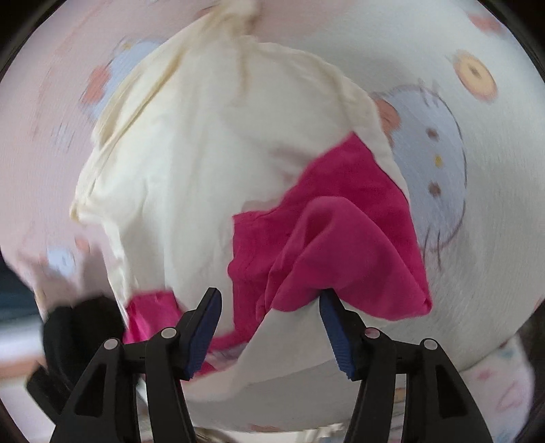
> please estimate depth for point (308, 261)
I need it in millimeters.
104 millimeters.
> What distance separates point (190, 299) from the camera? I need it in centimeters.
21.4 centimeters.
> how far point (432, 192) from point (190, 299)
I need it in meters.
0.250 meters.
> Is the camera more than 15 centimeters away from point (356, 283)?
No.
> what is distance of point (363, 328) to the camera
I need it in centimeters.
7.4 centimeters.
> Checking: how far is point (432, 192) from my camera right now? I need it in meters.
0.113 meters.
